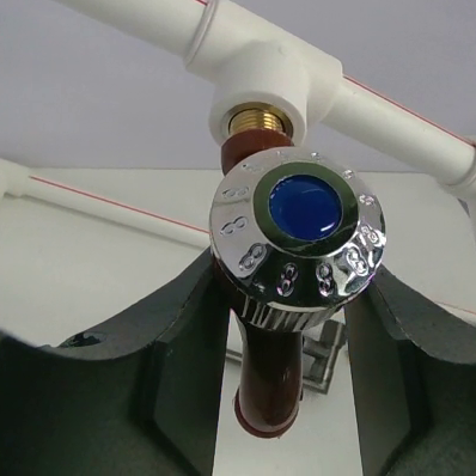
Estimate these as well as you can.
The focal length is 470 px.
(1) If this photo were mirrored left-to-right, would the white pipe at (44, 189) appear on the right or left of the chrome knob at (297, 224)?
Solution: Right
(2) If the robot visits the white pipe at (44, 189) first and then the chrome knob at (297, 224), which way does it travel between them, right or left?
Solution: Right
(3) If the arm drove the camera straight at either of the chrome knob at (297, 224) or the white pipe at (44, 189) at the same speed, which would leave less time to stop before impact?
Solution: The chrome knob
